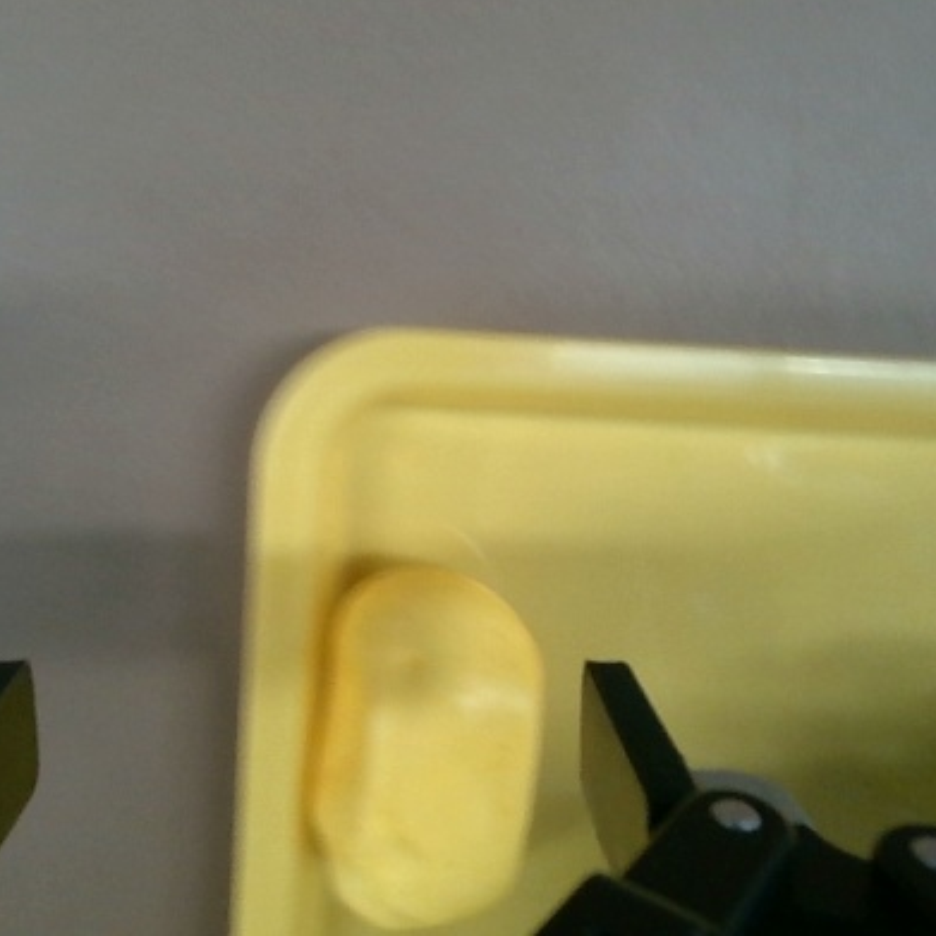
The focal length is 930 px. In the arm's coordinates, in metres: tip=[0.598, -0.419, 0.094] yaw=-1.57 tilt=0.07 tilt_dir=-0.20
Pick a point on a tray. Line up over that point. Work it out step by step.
Tray: at (853, 563)
Where the gripper would land: (328, 587)
Offset right in the picture ≈ 0.155 m
Offset up in the picture ≈ 0.000 m
Picture right, in the arm's axes = (cos(yaw), sin(yaw)) = (cos(-1.57), sin(-1.57)) = (0.001, -1.000)
Picture up, in the arm's axes = (-sin(yaw), cos(yaw)) = (1.000, 0.001)
Move = offset right × picture right + offset up × picture up = 0.155 × (0.001, -1.000) + 0.000 × (1.000, 0.001) = (0.000, -0.155) m
Target = tip + move = (0.598, -0.419) + (0.000, -0.155) = (0.598, -0.574) m
Distance to move = √(0.000² + (-0.155)²) = 0.155 m
Lined up before the move (within 0.02 m)? 0.155 ≥ 0.02, so no
